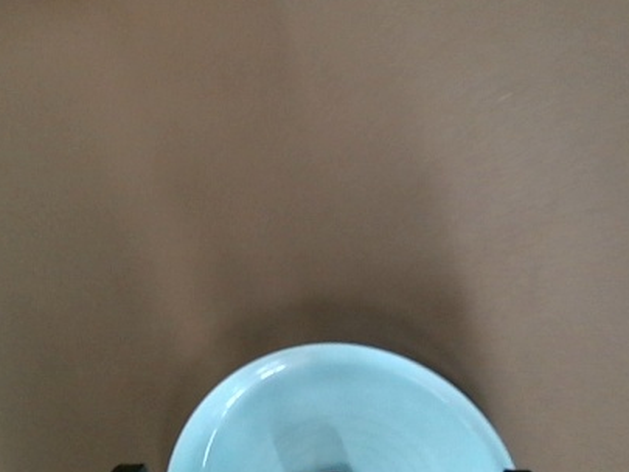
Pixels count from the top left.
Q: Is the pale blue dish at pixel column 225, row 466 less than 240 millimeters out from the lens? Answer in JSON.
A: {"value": false}
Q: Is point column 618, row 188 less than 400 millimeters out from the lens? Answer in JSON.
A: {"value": true}
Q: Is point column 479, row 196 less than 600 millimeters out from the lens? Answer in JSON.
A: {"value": true}
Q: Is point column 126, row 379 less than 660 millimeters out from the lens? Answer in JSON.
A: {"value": true}
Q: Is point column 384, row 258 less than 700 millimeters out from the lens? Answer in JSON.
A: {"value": true}
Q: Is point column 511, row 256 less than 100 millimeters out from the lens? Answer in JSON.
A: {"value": false}
